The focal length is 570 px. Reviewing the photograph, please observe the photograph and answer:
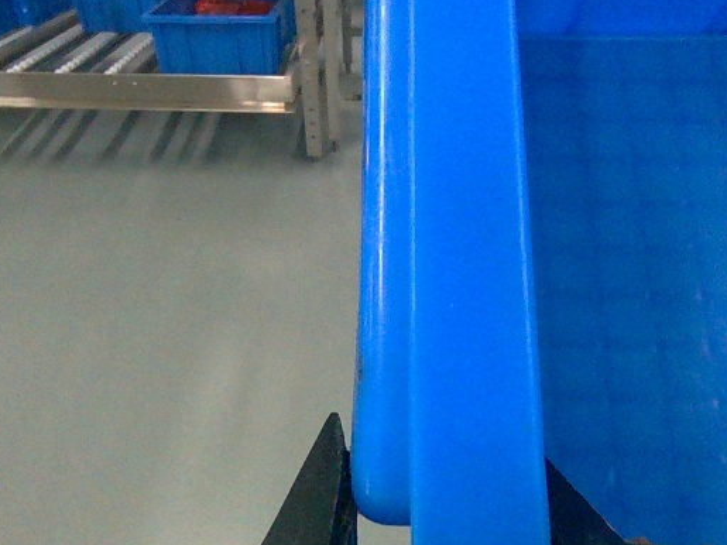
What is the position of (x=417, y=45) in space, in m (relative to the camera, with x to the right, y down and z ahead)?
(0.007, -0.030, 0.077)

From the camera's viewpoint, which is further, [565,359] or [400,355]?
[565,359]

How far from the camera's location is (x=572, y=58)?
26.5cm

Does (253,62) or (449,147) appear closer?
(449,147)

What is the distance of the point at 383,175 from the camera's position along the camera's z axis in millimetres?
75

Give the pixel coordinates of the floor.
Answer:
(112,331)

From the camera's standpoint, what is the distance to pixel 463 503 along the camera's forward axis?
0.062 meters

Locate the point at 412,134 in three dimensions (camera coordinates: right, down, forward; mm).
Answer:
(6, -17, 73)

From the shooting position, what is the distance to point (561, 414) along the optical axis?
0.684ft

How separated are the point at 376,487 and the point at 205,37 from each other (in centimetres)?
158.8

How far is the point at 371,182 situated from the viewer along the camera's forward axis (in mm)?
75

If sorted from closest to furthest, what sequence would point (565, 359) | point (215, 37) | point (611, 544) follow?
point (611, 544) → point (565, 359) → point (215, 37)

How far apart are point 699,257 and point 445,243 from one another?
0.210 meters

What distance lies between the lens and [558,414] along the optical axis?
0.679ft

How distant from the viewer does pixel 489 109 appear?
73 millimetres

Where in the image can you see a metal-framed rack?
(98, 88)

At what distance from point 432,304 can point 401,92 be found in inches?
1.14

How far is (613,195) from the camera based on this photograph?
0.244 m
